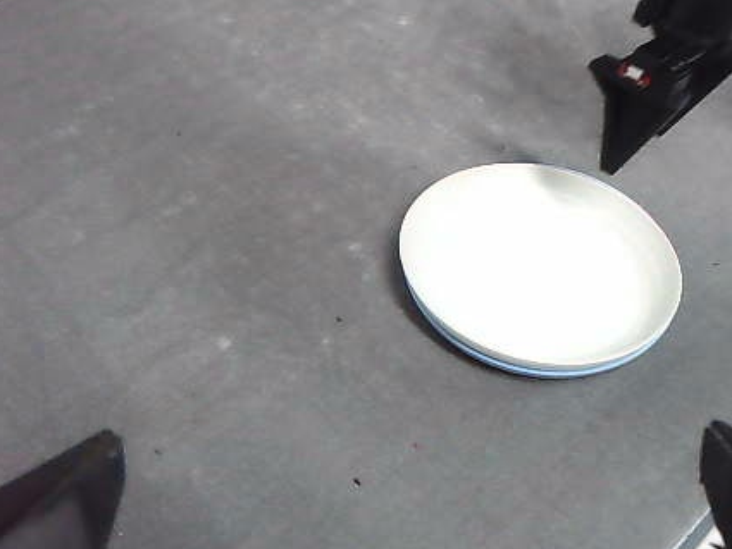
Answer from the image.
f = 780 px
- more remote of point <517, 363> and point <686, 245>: Point <686, 245>.
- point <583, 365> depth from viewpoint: 51 cm.
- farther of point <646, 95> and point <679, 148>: Point <679, 148>.
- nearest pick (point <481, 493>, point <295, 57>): Point <481, 493>.
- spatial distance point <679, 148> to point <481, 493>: 37 cm.
